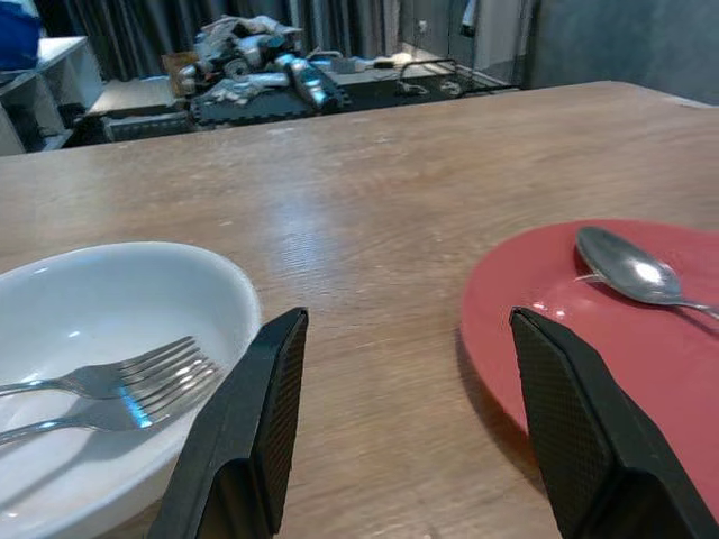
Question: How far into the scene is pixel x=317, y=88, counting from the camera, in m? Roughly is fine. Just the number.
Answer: 1.44

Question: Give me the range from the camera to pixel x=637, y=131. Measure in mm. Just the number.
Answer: 458

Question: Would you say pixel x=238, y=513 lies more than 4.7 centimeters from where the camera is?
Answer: yes

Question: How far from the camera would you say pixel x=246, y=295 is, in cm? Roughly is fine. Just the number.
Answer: 18

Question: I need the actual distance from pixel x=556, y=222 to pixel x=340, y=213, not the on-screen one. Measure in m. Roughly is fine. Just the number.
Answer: 0.15

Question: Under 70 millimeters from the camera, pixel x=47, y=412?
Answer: no

